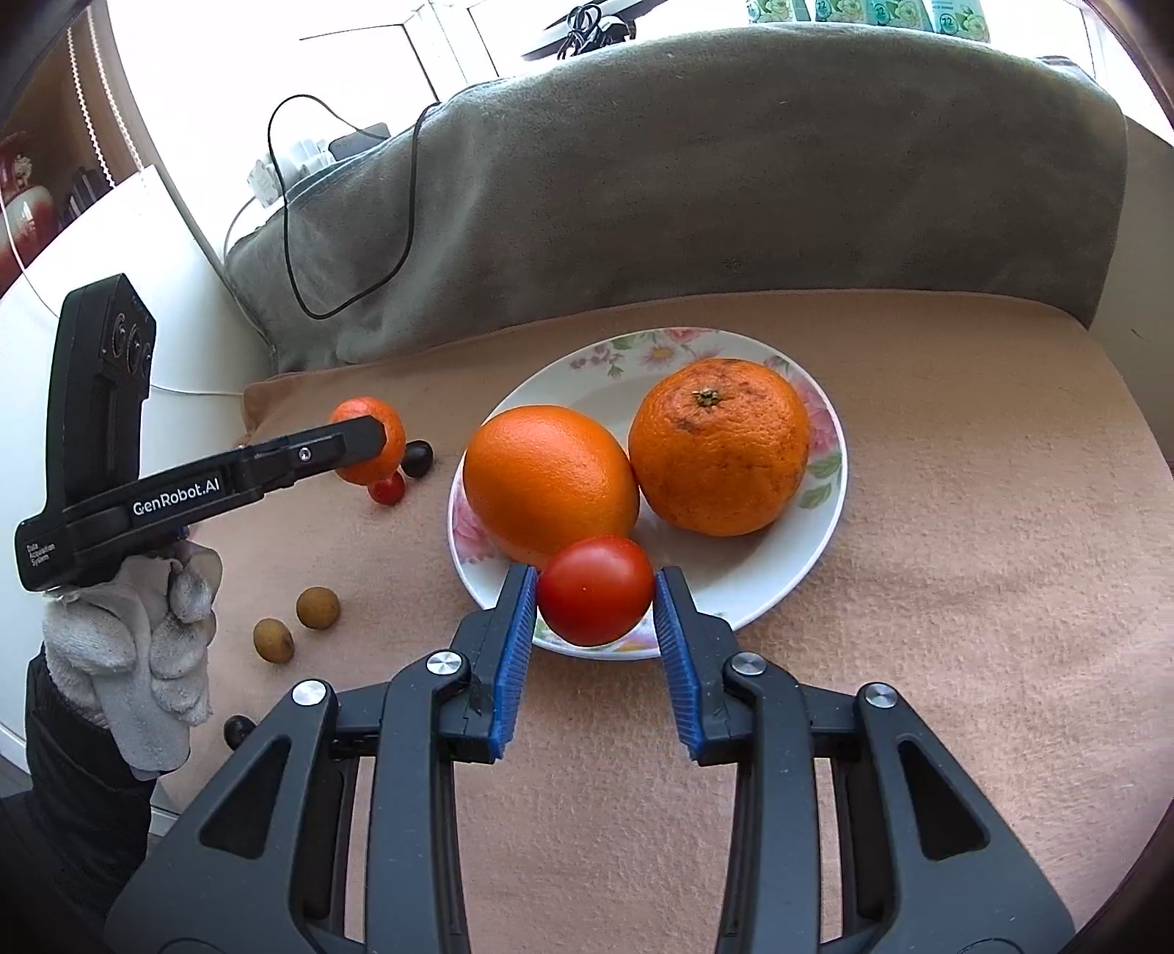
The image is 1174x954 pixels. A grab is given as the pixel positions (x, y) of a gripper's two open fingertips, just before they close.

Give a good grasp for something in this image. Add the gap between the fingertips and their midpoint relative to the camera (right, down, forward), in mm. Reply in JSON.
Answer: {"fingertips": [[270, 678], [296, 615]], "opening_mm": 45, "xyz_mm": [-187, 112, 212]}

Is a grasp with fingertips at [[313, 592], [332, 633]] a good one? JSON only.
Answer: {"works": true}

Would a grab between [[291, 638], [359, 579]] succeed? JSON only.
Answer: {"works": false, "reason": "blocked"}

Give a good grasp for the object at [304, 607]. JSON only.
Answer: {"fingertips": [[319, 583], [327, 641]]}

